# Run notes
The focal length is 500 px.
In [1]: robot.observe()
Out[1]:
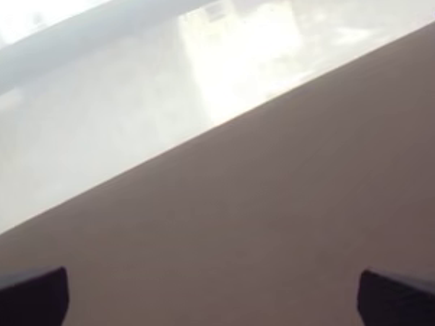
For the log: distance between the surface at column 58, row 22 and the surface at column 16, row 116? 141 mm
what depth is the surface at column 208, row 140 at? 492 mm
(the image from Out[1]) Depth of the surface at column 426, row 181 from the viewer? 310 mm
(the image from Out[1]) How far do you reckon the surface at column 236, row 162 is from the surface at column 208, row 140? 70 mm
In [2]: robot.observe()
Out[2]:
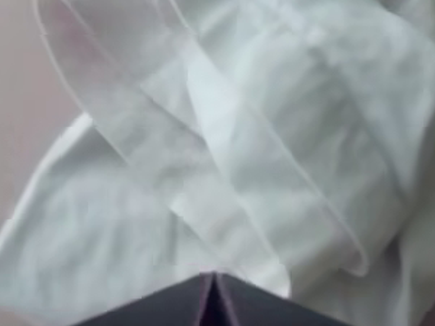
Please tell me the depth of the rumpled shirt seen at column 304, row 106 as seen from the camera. 157 mm
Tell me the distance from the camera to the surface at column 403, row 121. 159 mm
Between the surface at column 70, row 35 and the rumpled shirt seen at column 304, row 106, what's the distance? 96 mm
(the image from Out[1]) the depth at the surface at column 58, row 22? 631 mm
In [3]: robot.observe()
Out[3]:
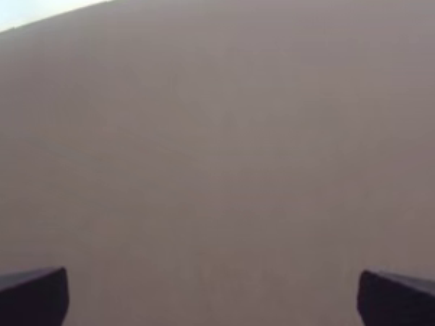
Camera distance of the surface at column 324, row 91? 462 mm
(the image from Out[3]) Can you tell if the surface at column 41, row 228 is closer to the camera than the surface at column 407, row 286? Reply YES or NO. NO
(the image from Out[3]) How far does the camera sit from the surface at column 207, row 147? 430 mm
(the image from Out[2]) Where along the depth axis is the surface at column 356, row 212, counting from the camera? 153 mm
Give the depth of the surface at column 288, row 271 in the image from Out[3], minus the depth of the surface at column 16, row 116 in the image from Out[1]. -284 mm
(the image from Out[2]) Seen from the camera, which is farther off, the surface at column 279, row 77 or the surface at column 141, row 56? The surface at column 141, row 56
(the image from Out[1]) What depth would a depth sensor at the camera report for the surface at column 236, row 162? 430 mm
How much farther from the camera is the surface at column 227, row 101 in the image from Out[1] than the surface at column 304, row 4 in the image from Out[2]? 585 mm
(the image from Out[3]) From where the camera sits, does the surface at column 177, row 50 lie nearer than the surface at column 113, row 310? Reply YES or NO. NO
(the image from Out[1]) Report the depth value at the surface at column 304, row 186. 358 mm
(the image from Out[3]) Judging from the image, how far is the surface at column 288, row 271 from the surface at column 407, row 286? 281 mm
